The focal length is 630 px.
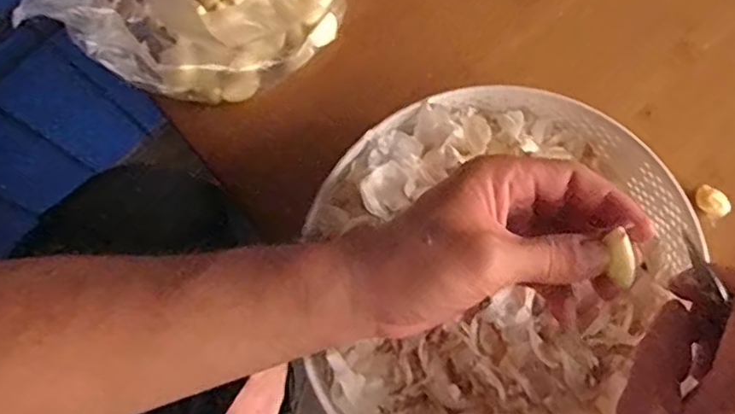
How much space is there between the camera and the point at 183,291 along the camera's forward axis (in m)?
0.308

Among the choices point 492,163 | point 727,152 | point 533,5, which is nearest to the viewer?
point 492,163

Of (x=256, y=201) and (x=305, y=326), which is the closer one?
(x=305, y=326)

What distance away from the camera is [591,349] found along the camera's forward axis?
367 millimetres

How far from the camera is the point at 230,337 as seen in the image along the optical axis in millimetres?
308

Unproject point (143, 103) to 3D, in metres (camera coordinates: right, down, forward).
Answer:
(-0.253, -0.124, 0.789)

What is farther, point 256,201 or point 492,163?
point 256,201

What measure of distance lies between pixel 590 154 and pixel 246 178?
0.249 meters

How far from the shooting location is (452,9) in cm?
48.3

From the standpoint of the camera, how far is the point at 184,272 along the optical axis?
0.315m

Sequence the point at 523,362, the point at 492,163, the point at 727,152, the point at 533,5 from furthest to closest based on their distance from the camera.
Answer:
the point at 533,5, the point at 727,152, the point at 523,362, the point at 492,163

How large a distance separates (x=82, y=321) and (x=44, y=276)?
1.22 inches

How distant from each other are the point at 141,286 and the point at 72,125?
20.69 inches

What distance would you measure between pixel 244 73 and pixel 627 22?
291 millimetres

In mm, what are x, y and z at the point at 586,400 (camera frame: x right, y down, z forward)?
(132, 115, 367)

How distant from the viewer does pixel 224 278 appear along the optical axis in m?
0.308

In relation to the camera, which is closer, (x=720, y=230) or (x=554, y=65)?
(x=720, y=230)

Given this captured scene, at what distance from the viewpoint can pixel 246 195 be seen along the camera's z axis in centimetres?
48.3

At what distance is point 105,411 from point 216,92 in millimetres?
217

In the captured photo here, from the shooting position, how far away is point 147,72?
1.475 feet

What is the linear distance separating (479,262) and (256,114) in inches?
10.39

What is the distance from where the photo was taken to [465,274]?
0.279 meters

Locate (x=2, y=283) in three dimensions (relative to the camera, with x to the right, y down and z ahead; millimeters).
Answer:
(-161, 33, 323)
